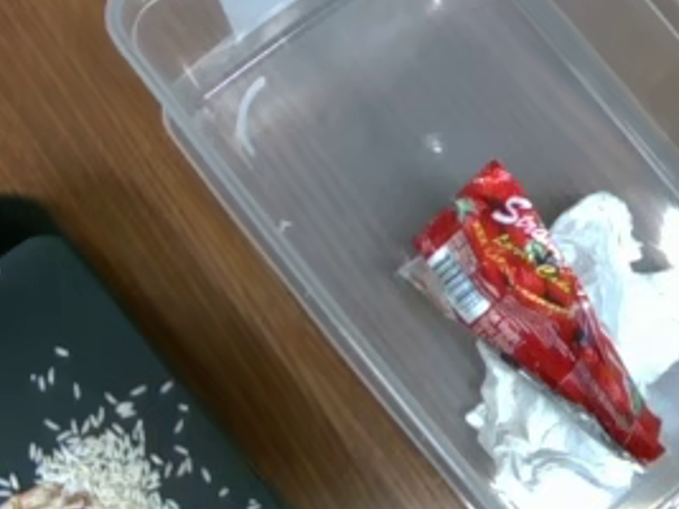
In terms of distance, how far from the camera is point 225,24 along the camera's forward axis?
1.234 ft

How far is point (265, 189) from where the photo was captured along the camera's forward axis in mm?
409

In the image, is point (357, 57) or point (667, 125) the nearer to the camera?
point (667, 125)

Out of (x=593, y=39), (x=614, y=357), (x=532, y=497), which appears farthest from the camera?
(x=593, y=39)

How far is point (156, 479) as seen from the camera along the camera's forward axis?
38.8 centimetres

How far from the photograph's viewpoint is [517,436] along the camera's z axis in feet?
1.137

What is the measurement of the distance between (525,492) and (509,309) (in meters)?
0.096

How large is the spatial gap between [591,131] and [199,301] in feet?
0.682

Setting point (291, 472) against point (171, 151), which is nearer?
point (291, 472)

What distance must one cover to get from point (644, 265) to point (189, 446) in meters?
0.230

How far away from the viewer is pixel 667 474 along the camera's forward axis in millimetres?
375

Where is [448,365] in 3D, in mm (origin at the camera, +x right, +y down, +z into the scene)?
(53, 53, 390)

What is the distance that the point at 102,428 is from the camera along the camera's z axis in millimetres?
394

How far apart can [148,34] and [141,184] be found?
0.099 meters

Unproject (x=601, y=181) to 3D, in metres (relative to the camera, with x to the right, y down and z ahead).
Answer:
(0.132, -0.037, 0.401)

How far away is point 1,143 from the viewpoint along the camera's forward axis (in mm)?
424

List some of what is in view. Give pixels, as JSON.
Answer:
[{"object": "clear tub", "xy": [331, 11]}]

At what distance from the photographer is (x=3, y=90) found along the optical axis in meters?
0.429
